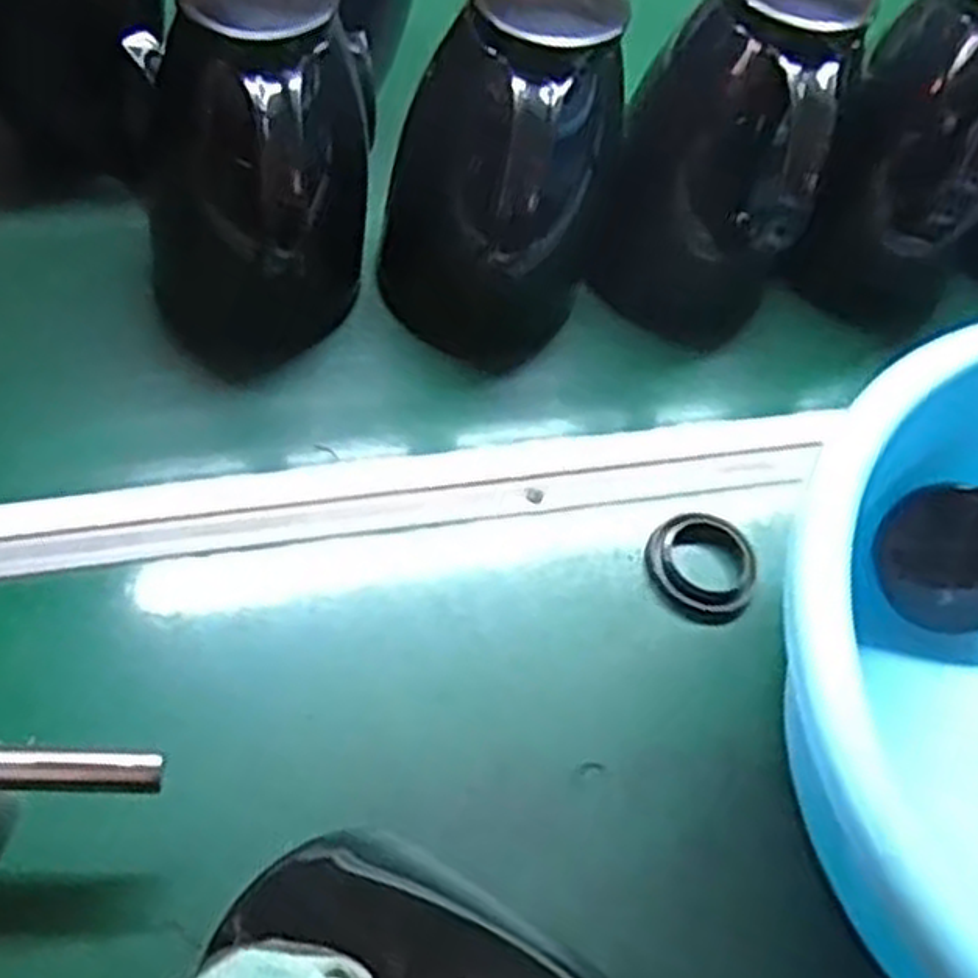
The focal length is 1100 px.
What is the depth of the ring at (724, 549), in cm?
58.5
